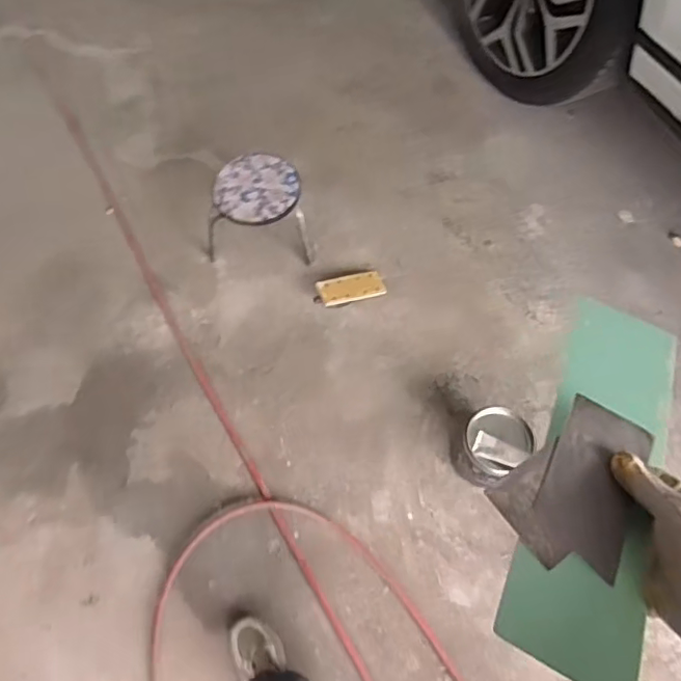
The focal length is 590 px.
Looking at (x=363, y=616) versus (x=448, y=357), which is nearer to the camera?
(x=363, y=616)

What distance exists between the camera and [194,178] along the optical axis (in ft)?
5.846

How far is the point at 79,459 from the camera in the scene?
1406 millimetres

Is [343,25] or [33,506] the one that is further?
[343,25]

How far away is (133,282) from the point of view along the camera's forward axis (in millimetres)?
1626

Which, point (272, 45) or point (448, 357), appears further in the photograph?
point (272, 45)

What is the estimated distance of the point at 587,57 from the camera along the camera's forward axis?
1651 millimetres

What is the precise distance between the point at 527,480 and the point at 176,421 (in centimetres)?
111.3

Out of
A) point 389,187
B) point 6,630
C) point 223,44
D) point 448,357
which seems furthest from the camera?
point 223,44

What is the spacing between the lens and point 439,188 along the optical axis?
177.4 centimetres

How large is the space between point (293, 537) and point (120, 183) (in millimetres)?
1193

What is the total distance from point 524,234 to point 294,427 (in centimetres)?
86.5

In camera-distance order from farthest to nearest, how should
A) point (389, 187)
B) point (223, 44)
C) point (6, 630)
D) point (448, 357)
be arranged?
1. point (223, 44)
2. point (389, 187)
3. point (448, 357)
4. point (6, 630)

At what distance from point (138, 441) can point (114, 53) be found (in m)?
1.458

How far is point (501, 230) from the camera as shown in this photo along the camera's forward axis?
173.6 centimetres

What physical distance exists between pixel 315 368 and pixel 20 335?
834mm

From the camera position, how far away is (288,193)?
1498 mm

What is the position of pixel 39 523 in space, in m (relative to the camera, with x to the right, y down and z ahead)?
(-0.706, 0.431, 1.315)

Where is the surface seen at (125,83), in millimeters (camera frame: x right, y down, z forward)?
(-741, -881, 1951)

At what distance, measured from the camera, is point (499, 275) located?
1.678 m

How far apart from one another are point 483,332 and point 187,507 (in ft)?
2.888

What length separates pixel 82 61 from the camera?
2018 mm

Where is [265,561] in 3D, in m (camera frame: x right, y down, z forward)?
(-0.174, 0.502, 1.325)
